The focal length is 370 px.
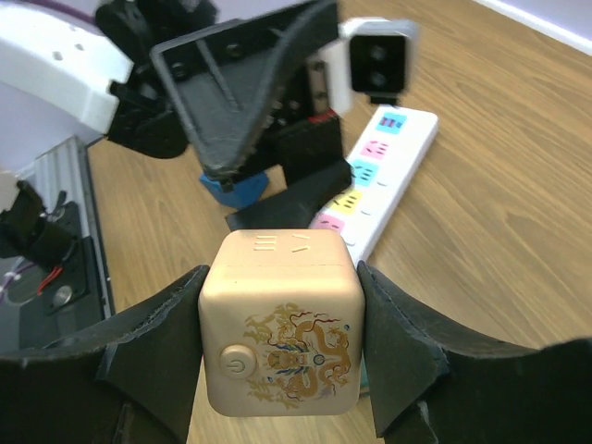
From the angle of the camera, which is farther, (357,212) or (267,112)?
(357,212)

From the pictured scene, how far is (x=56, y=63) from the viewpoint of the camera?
0.856 feet

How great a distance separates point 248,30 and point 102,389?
175 mm

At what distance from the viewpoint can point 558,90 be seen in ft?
1.466

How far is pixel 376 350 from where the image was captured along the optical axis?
110 millimetres

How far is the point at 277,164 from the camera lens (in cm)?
26.0

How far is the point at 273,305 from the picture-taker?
12.0 cm

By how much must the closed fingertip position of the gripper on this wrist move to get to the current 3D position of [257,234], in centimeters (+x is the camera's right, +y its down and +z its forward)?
(-1.2, -1.5, 1.1)

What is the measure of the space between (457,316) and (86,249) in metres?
0.514

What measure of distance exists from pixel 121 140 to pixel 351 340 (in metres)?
0.275

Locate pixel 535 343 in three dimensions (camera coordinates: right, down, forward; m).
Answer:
(0.212, 0.107, 0.323)

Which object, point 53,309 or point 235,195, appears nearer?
point 235,195

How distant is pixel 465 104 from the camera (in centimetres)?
47.9

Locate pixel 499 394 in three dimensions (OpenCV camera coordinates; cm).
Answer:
(2.7, 2.3, 4.8)

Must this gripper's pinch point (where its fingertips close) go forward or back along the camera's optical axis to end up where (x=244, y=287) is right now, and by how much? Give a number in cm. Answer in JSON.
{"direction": "back", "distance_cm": 2.8}

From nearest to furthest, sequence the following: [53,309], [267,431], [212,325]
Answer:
[212,325] → [267,431] → [53,309]

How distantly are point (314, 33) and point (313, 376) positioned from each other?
6.44 inches

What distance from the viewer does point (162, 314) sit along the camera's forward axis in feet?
0.311

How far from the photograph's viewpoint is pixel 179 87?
17.9 centimetres

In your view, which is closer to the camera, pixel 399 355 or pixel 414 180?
pixel 399 355

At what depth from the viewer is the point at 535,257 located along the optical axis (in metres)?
0.359

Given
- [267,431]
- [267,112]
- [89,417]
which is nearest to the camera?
[89,417]

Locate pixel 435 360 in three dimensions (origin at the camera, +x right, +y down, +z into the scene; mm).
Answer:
(24, 23, 62)

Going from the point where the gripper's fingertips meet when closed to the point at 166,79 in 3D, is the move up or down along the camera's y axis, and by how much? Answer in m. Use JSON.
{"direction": "up", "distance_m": 0.090}

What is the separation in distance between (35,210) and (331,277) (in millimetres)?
526

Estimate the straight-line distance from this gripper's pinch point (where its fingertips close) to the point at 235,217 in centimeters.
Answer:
11.2

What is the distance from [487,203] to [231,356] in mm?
371
